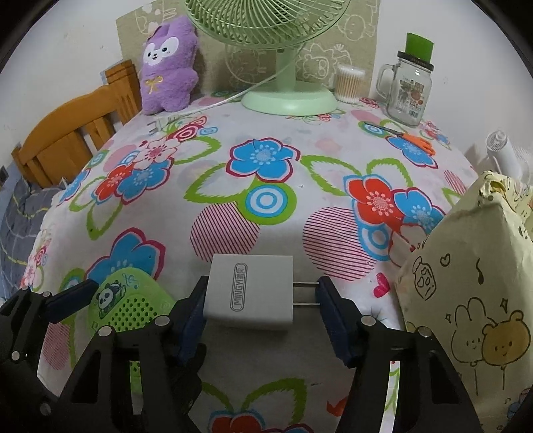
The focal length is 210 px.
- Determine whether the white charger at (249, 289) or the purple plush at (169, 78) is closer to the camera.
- The white charger is closer to the camera.
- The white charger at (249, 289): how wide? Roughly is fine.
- 4 centimeters
